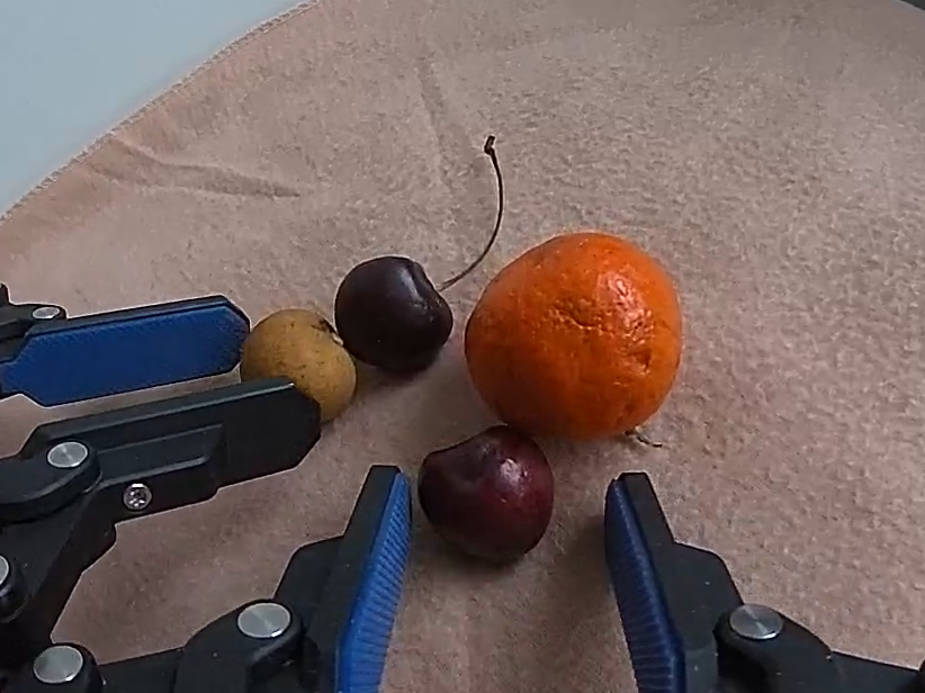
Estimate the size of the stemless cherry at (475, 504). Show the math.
True size ≈ 2.3 cm
Edges: (430, 524), (552, 473)
Size in the image = √((552 − 430)² + (524 − 473)²) = 132 px
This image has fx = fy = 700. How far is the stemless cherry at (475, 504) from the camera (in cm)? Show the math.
Depth = focal length × true size / size in the image = 700 × 2.3 / 132 = 12.2 cm
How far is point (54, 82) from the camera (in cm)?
19.6
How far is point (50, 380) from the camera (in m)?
0.128
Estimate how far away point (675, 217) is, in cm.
16.1
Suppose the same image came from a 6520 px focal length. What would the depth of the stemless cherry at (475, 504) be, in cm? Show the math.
Depth = focal length × true size / size in the image = 6520 × 2.3 / 132 = 113.6 cm
